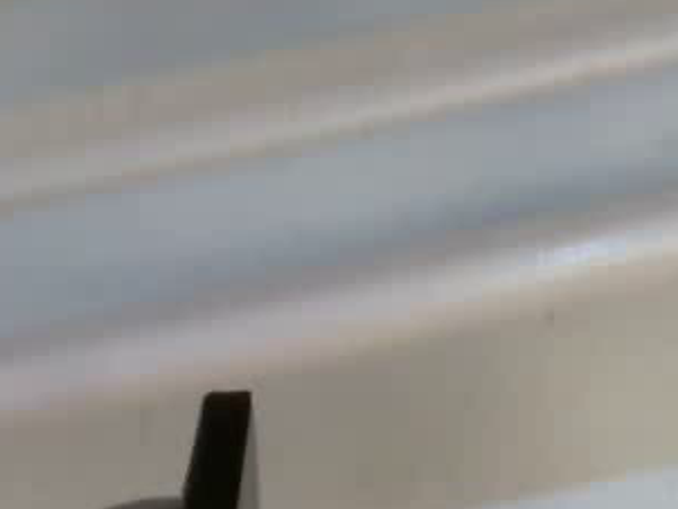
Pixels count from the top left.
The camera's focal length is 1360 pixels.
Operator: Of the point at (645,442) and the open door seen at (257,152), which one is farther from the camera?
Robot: point at (645,442)
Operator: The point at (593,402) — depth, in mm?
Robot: 371
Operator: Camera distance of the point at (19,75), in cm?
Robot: 44.6
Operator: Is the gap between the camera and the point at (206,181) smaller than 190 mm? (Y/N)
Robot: N
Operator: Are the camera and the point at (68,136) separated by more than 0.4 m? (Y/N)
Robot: N
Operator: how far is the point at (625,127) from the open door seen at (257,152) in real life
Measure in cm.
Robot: 19.3
